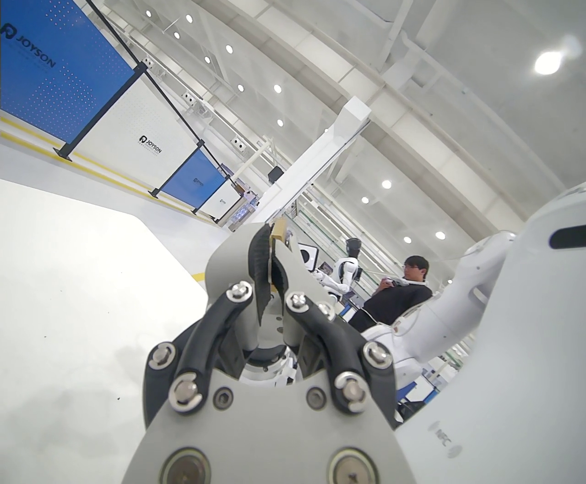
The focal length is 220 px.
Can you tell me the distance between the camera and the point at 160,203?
322.5 cm

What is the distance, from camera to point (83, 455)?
17.9cm

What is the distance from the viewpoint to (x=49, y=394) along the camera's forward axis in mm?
196

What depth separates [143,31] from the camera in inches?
225.01

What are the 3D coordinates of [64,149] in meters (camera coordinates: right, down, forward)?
(-1.995, -0.894, 1.911)

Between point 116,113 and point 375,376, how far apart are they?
9.489 feet

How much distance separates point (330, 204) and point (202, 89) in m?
4.913

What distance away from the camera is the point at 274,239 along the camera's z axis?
5.40 inches

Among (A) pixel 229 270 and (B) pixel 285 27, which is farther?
(B) pixel 285 27

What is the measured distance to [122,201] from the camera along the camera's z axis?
2.263 m

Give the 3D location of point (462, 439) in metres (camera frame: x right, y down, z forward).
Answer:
(0.151, 0.158, 0.159)

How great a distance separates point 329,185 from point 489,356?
6.638 meters

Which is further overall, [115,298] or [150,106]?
[150,106]

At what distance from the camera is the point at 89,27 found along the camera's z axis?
1.391m

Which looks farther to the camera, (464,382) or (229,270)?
(464,382)

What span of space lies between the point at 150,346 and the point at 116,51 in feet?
8.125

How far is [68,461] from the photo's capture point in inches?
6.53
